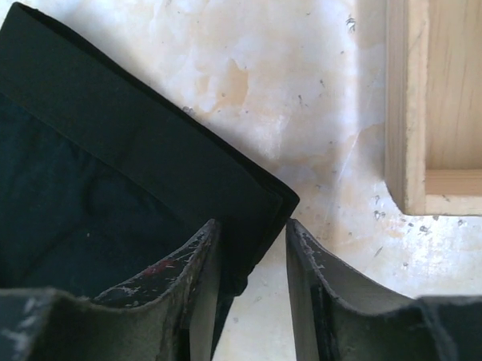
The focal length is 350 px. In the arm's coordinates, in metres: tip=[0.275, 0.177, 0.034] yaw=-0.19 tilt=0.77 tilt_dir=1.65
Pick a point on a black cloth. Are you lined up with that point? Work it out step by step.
Black cloth: at (87, 178)
Where the gripper would land, going straight down: (254, 225)
Offset right in the image: about -0.082 m
Offset up in the image: about 0.018 m
Image right, in the arm's axes = (cos(yaw), sin(yaw)) = (cos(-0.19), sin(-0.19)) = (0.982, -0.189)
Image up, in the arm's axes = (-sin(yaw), cos(yaw)) = (0.189, 0.982)
Move = offset right * image right + offset up * image up = -0.082 * (0.982, -0.189) + 0.018 * (0.189, 0.982) = (-0.077, 0.033) m
Goal = tip + move = (0.275, 0.177) + (-0.077, 0.033) = (0.198, 0.210) m
Length of the move = sqrt((-0.077)^2 + 0.033^2) = 0.084 m
Lined up (within 0.02 m)? 0.084 >= 0.02, so no
